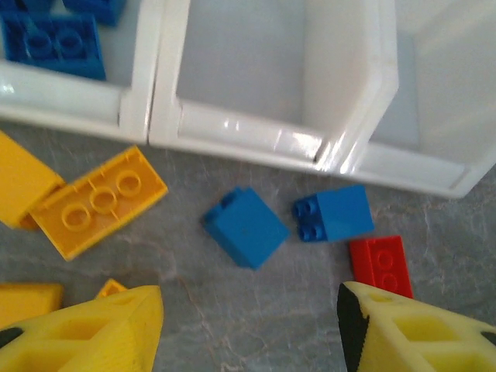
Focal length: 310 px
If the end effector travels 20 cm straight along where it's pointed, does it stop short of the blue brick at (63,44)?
No
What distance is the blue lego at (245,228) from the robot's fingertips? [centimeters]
~8.6 cm
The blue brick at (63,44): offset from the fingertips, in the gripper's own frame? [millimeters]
Left by 109 mm, up by 70 mm, forward by 125 mm
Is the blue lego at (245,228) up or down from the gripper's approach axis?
Down
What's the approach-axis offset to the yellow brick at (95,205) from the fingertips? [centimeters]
~7.4 cm
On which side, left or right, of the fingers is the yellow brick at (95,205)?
Left
